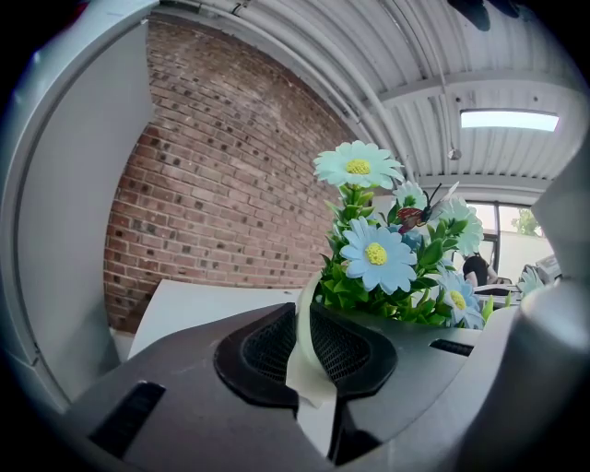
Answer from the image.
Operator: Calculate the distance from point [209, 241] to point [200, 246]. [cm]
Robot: approximately 5.7 cm
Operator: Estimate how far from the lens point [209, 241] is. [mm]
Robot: approximately 676 mm
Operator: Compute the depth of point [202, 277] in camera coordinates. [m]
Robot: approximately 0.661 m
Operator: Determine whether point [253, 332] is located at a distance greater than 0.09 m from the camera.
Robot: no
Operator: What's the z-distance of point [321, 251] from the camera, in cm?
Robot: approximately 121.4 cm
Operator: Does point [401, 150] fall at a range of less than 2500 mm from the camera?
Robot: yes
